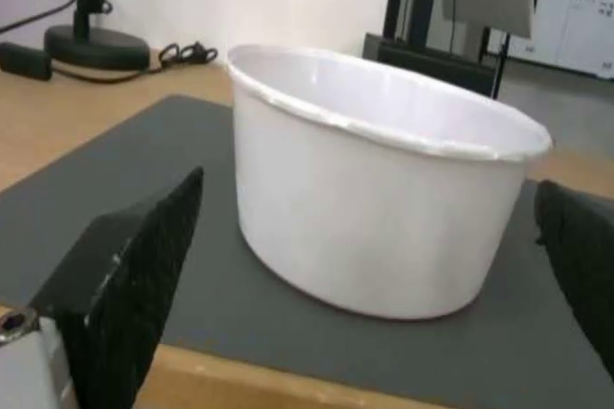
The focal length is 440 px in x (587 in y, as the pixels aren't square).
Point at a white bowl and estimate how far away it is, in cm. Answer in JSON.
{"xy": [380, 174], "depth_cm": 23.1}
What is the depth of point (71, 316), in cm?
7.6
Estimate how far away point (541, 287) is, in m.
0.35
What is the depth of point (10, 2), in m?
0.77
